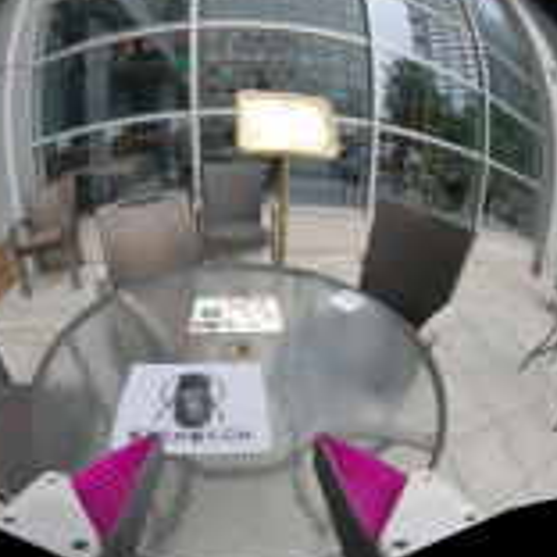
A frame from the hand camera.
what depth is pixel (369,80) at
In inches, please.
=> Roughly 103.7 inches.
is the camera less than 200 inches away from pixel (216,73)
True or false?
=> True.
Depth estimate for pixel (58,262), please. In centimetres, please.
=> Roughly 280.1 centimetres.
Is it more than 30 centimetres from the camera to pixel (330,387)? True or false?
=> True.
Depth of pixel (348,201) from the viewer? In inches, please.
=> Roughly 134.4 inches.
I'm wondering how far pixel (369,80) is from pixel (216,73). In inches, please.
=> Roughly 60.1 inches.
